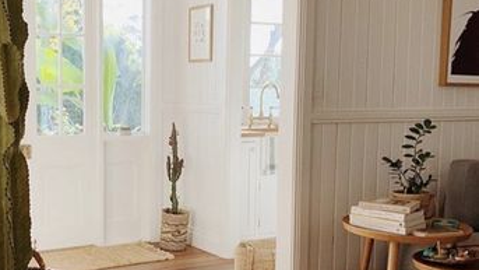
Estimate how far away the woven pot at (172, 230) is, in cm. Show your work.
Edge pixels: (170, 209), (170, 252)
Physical size ~ 31.8 cm
Apparent size = 252 - 209 = 43 px
Focal length ~ 630 px
Depth = focal length * physical size / apparent size = 630 * 31.8 / 43 = 465.9 cm
